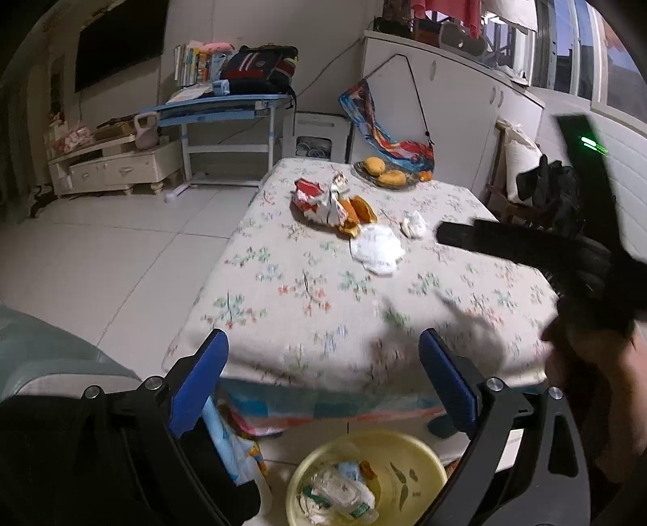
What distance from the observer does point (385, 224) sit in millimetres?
361

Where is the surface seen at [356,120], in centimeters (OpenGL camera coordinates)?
(17.0, 71.3, -109.6)

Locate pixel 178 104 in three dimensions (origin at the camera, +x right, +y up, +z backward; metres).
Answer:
(-0.675, 0.745, -0.847)

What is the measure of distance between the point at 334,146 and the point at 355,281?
1173 millimetres

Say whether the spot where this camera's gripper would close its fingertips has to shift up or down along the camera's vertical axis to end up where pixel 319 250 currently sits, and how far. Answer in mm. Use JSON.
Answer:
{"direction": "up", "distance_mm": 50}

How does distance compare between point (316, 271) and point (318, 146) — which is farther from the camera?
point (318, 146)

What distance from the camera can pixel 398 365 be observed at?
0.184 meters

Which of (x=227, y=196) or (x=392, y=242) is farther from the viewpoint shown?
(x=227, y=196)

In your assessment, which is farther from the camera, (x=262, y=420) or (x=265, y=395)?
(x=262, y=420)

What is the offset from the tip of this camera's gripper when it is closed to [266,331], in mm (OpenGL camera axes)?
(-45, -20, -62)

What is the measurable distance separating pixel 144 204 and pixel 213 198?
46.1 centimetres

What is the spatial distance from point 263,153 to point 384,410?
4.932 feet

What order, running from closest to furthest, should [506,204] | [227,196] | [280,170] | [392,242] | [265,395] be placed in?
[265,395] → [392,242] → [280,170] → [506,204] → [227,196]

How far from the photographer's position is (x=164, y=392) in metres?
0.061

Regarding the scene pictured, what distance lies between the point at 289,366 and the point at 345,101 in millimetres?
1228

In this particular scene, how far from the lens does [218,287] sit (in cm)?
22.1

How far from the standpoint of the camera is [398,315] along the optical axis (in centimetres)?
22.2

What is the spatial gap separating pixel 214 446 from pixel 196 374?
21.7 centimetres

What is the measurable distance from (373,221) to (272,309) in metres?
0.202

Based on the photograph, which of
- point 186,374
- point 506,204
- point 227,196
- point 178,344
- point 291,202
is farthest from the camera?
point 227,196

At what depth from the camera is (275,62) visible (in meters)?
0.846

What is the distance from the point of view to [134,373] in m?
0.379

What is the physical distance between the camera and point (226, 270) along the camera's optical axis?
241 millimetres

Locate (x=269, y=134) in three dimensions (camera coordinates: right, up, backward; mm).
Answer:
(-289, 701, -1214)

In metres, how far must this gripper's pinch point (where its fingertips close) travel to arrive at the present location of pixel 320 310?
0.087

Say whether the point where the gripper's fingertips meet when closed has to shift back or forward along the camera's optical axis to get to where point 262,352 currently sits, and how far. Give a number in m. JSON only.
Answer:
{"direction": "forward", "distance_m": 0.053}

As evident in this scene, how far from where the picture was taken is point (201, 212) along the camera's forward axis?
115.9cm
